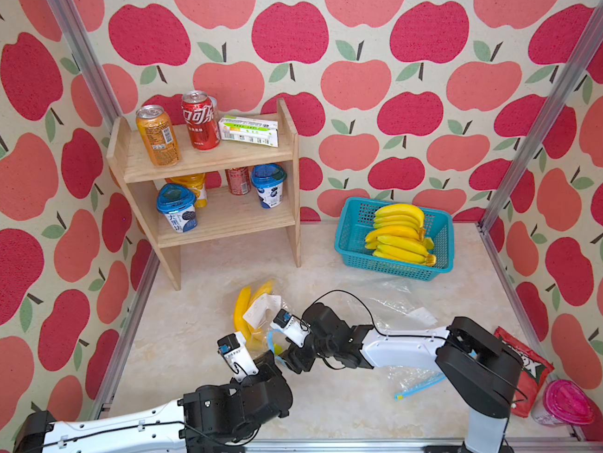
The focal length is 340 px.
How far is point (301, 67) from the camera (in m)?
0.877
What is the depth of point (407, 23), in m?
0.808
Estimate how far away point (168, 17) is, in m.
0.784
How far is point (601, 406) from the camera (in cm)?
78.0
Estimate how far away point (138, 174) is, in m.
0.737
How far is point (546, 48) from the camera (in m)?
0.832
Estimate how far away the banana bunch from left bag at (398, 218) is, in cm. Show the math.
Opposite edges: (373, 218), (424, 218)
Physical size ≈ 15.9 cm
Size in pixels = 424 - 373 = 51 px
Depth = focal length × physical size / size in pixels = 340 × 15.9 / 51 = 106.0 cm
